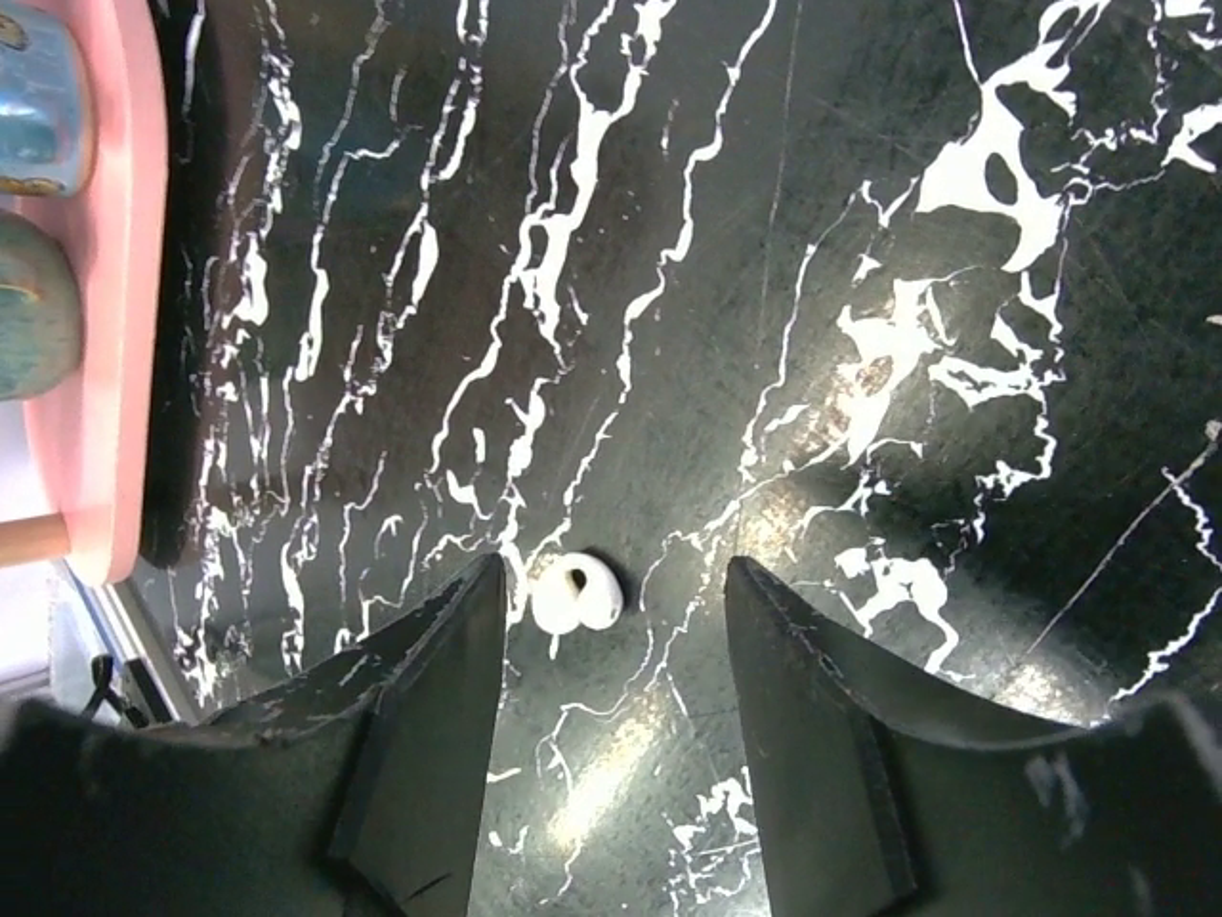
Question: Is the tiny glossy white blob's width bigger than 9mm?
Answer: yes

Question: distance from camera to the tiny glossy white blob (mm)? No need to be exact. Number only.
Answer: 224

